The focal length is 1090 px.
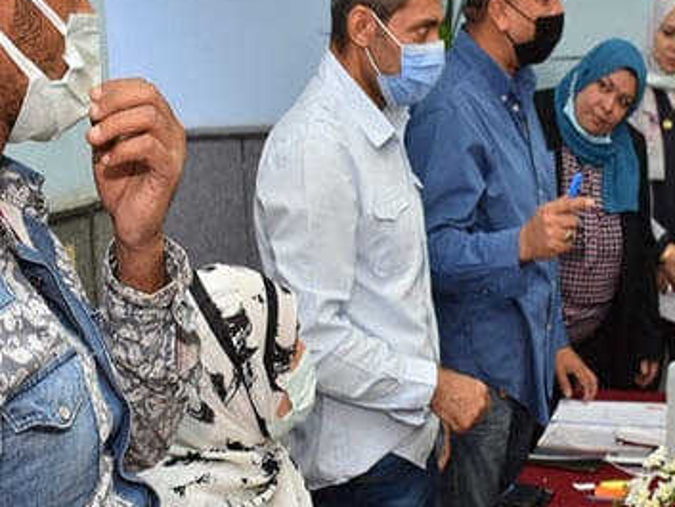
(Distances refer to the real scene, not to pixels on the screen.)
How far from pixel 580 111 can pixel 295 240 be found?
140 cm

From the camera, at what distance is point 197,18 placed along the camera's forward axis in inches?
213

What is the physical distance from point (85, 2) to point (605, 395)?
207cm

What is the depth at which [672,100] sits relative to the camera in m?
4.03

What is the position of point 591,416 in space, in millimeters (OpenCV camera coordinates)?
(601, 384, 2536)

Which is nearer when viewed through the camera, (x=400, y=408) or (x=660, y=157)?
(x=400, y=408)

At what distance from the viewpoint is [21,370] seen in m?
0.88

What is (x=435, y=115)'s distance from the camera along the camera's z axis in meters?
2.71

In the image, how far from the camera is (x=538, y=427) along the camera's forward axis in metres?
2.95

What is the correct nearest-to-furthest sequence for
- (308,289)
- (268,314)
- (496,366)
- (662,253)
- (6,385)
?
(6,385)
(268,314)
(308,289)
(496,366)
(662,253)

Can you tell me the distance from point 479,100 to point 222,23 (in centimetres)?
284

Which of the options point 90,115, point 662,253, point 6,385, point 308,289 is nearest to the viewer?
point 6,385

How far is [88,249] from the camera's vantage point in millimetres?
2801

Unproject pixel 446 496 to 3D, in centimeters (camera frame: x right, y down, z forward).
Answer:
(28, 61, 273)

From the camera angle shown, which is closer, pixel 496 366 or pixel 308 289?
pixel 308 289

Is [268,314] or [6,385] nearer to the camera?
[6,385]

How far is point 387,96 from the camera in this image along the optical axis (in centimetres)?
241

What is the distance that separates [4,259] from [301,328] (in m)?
1.19

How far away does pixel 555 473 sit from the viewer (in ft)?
7.28

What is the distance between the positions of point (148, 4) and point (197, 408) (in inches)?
168

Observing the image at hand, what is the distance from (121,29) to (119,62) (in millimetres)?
168

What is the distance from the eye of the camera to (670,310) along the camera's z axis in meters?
3.81

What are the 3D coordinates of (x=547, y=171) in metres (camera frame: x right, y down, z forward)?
(0.58, -0.23, 2.98)
